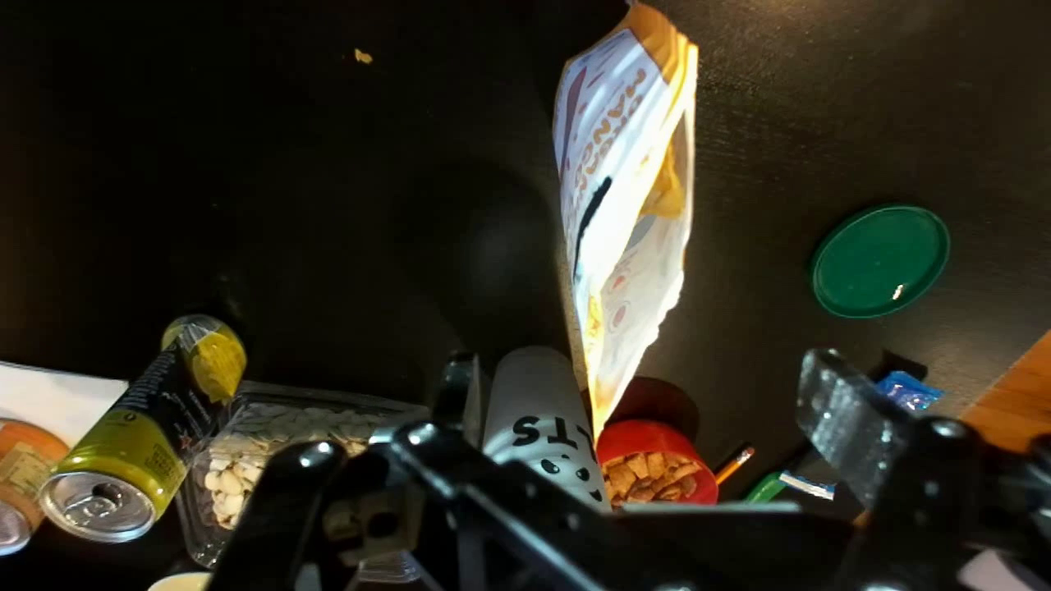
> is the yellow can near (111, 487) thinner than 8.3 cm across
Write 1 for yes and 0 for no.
1
